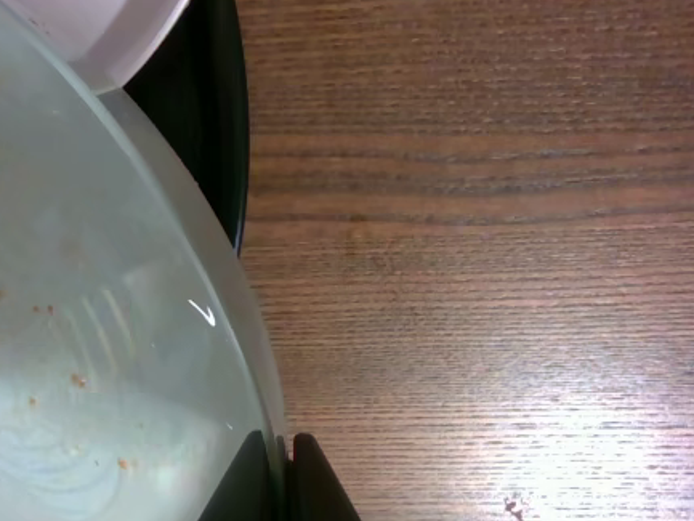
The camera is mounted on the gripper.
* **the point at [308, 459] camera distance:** 7.9 cm.
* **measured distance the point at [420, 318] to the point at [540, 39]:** 9.4 cm.
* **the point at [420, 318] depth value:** 18.0 cm.
